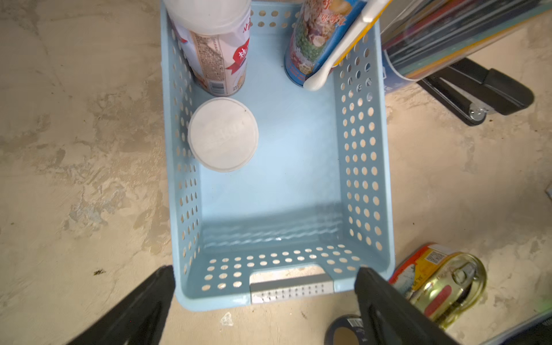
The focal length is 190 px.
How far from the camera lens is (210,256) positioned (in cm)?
23.7

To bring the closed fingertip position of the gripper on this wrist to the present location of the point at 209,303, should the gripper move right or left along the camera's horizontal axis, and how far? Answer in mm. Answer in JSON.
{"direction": "left", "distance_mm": 53}

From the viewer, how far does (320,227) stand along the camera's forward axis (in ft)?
0.88

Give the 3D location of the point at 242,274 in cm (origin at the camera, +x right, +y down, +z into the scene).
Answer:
(-2.8, 10.3, 20.1)

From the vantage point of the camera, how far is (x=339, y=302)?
0.892ft

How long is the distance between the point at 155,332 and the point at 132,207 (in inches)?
7.84

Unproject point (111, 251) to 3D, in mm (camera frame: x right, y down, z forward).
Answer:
(-192, 95, 234)

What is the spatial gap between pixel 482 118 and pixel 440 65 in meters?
0.20

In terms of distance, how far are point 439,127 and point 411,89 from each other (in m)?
0.07

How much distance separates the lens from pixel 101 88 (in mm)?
234

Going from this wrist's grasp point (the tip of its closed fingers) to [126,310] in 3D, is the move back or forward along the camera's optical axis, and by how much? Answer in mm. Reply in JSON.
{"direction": "back", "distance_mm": 29}

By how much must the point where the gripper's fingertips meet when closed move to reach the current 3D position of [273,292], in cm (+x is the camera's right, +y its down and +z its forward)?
(0.3, 5.5, 8.1)

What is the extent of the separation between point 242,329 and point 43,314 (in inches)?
9.15

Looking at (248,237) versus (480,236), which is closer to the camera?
(248,237)

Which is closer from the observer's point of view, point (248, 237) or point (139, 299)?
point (139, 299)

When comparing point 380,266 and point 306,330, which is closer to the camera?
point 380,266

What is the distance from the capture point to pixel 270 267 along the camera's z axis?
0.700 feet

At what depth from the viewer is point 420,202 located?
0.29 meters

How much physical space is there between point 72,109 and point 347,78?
338 mm

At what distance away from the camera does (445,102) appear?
288 mm

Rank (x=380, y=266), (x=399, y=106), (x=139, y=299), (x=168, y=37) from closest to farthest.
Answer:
(x=139, y=299) → (x=168, y=37) → (x=380, y=266) → (x=399, y=106)

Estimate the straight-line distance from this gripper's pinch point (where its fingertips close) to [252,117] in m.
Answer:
0.13

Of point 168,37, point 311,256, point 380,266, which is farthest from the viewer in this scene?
point 311,256

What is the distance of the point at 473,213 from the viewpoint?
0.30 metres

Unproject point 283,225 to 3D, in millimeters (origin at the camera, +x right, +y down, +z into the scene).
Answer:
(19, 71, 260)

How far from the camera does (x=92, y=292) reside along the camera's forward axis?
230 millimetres

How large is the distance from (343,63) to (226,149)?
0.624 ft
